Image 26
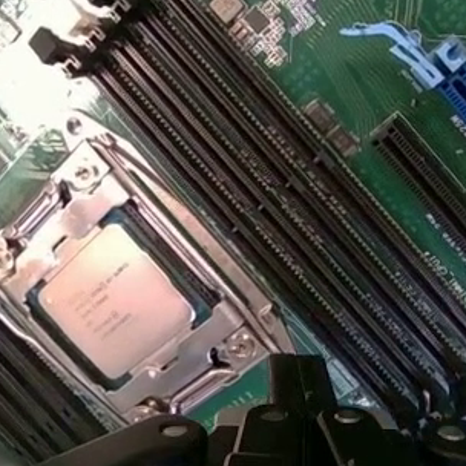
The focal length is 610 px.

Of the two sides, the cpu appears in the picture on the left.
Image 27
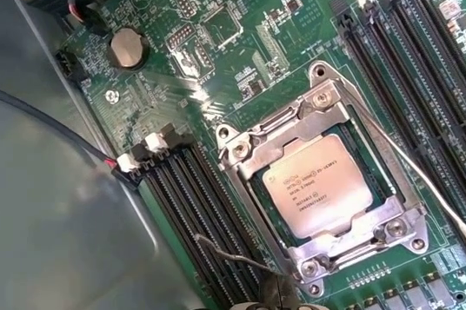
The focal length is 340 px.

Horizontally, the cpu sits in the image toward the right.
